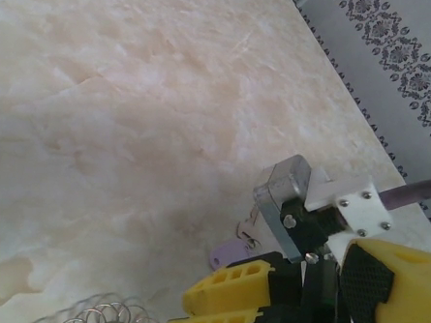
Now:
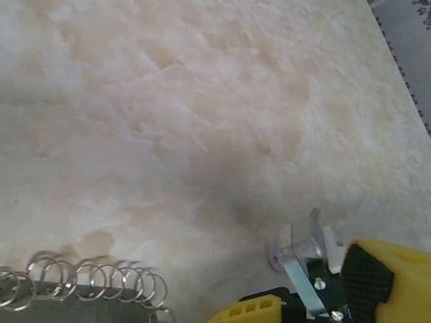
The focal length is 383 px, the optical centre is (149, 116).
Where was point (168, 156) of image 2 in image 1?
[90, 170]
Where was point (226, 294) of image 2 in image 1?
[165, 306]
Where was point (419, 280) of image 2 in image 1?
on the gripper
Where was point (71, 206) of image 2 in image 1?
out of view
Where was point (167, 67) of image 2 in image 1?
[84, 81]
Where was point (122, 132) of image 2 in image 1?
[37, 151]
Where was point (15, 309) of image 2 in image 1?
out of view
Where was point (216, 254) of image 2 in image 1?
[151, 265]
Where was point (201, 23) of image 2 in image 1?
[120, 35]
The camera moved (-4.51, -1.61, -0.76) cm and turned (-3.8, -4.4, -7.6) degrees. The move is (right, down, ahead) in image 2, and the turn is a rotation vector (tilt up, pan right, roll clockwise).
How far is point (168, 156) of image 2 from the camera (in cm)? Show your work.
Match in image 1: (90, 170)
Lens distortion: small
Without the rotation = (90, 170) rotated by (3.8, 4.4, 7.6) degrees = (115, 138)
Shift in x = 115 − 168 = -53 px
Pixels from centre = 115 − 149 = -34 px
Depth = (focal length × move right − pixels from centre × move ahead) / shift = (383 × (-4.51) − (-34) × (-0.76)) / (-53) = (-1727.33 − 25.84) / (-53) = -1753.17 / (-53) = 33.1 cm
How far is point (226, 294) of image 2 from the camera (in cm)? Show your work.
Match in image 1: (165, 306)
Lens distortion: small
Without the rotation = (165, 306) rotated by (3.8, 4.4, 7.6) degrees = (171, 278)
Shift in x = 171 − 226 = -55 px
Pixels from centre = 171 − 149 = 22 px
Depth = (focal length × move right − pixels from centre × move ahead) / shift = (383 × (-4.51) − 22 × (-0.76)) / (-55) = (-1727.33 − (-16.72)) / (-55) = -1710.61 / (-55) = 31.1 cm
